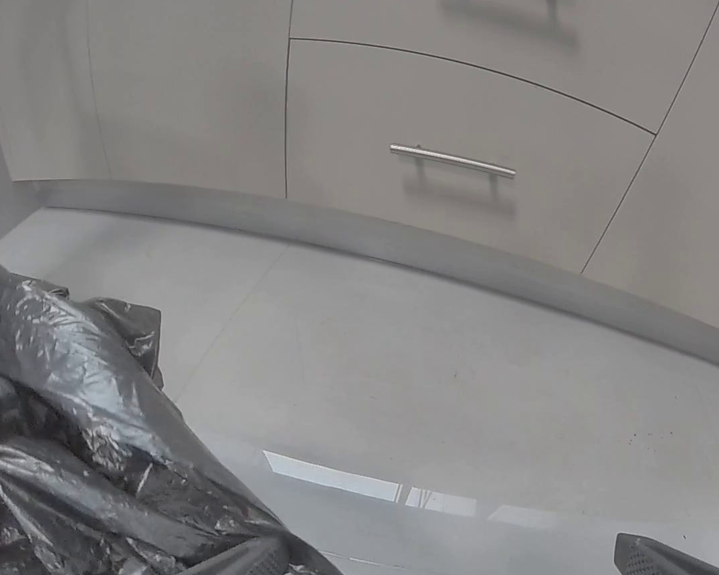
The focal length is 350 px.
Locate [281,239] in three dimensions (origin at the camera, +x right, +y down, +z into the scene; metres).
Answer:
(-0.144, -0.091, 0.664)

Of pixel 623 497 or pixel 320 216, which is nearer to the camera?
pixel 623 497

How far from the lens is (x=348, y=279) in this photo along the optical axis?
0.578 m

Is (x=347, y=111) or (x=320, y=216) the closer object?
(x=347, y=111)

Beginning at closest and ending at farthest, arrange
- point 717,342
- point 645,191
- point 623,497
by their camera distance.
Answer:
point 623,497 → point 645,191 → point 717,342

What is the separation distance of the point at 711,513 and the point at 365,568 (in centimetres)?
47.7

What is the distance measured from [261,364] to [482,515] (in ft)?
1.042

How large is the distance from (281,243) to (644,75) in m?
0.597

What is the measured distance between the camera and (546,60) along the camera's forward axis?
322mm

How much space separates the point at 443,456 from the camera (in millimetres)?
340

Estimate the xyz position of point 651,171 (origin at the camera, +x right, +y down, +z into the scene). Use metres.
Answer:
(0.343, -0.166, 0.333)

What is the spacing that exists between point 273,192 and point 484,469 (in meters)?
0.480

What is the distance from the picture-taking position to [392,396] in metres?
0.402

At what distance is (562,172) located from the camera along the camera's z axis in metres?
0.384

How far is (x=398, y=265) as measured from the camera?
61.7cm

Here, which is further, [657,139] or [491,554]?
[657,139]

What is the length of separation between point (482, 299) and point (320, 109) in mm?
375

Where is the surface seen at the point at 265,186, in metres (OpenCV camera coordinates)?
(-0.144, -0.153, 0.537)

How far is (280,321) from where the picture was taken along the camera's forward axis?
19.51 inches

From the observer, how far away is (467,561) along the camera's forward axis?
0.819 ft

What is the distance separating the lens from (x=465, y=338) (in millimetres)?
485

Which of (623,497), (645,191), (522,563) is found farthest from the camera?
(645,191)

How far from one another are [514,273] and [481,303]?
0.076m
